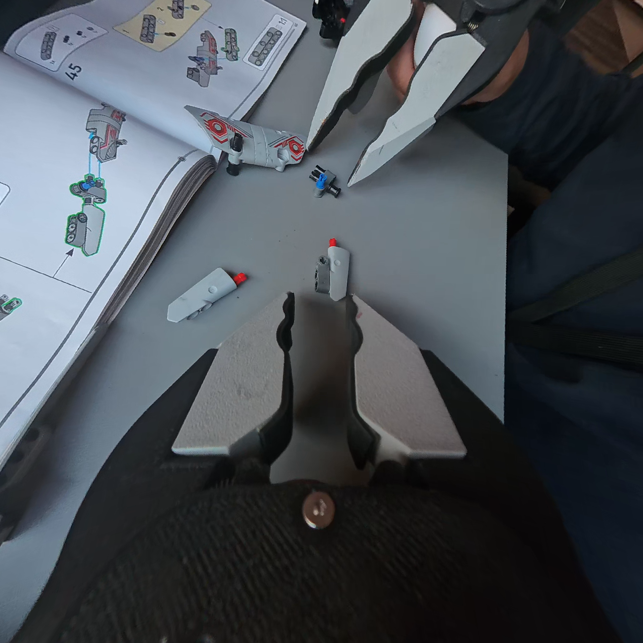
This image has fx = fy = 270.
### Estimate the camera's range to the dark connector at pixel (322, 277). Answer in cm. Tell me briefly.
Roughly 17 cm.

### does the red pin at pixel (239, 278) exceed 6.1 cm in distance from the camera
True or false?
true

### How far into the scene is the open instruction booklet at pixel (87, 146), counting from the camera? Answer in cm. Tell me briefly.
That's 13 cm.

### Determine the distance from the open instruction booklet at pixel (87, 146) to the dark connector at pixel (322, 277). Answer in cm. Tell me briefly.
I'd say 14 cm.

